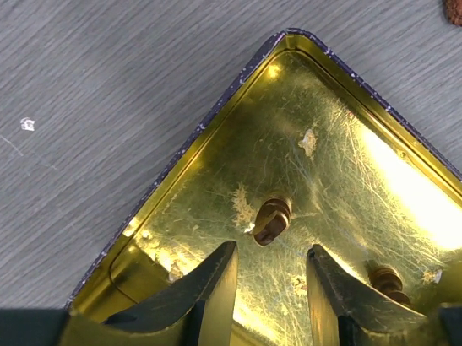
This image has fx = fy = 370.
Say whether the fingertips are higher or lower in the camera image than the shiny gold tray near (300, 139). lower
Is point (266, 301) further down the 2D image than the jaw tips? yes
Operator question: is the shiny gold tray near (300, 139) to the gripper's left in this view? no
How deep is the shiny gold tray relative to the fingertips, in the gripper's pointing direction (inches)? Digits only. 2.5
